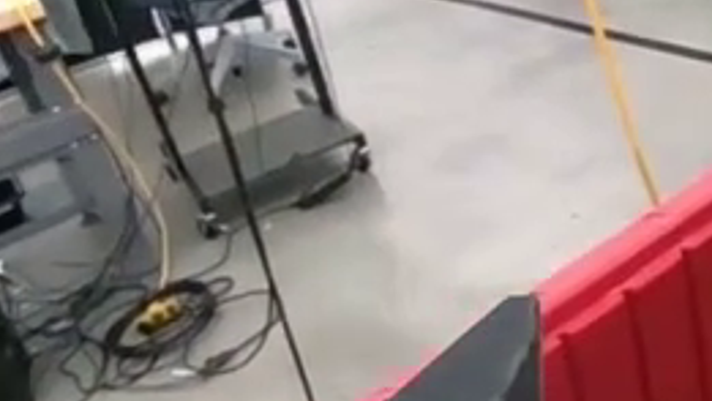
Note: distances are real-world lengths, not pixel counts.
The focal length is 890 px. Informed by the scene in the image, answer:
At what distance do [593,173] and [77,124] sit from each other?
1356mm

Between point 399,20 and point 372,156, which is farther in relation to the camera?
point 399,20

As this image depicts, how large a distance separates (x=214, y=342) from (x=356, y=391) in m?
0.467

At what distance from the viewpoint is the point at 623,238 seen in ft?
1.089

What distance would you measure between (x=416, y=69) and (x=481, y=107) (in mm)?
522

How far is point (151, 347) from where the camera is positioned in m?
2.314

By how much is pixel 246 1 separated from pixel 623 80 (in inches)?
59.64

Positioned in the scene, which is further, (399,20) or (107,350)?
(399,20)

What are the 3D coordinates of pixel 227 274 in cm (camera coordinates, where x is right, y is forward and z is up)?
(-32.9, 252.7, -19.6)

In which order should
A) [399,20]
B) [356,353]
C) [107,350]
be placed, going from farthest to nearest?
[399,20] → [107,350] → [356,353]

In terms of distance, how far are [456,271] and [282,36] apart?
1.868 m

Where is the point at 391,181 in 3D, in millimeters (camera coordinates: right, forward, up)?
(115, 2710, 58)

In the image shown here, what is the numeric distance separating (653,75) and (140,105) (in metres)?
1.747

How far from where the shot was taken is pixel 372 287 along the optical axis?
225.7cm

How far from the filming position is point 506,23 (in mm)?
3620

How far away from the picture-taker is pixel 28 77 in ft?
8.353

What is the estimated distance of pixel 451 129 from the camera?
2.914 meters

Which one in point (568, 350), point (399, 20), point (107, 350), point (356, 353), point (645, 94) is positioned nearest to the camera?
point (568, 350)

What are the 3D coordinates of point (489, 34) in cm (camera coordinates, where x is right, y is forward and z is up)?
(54.5, 357.3, 68.0)

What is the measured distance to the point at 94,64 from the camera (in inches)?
124.65

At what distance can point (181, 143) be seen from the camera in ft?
10.200

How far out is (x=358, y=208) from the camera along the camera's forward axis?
2.633 meters

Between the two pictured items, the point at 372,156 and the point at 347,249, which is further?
the point at 372,156
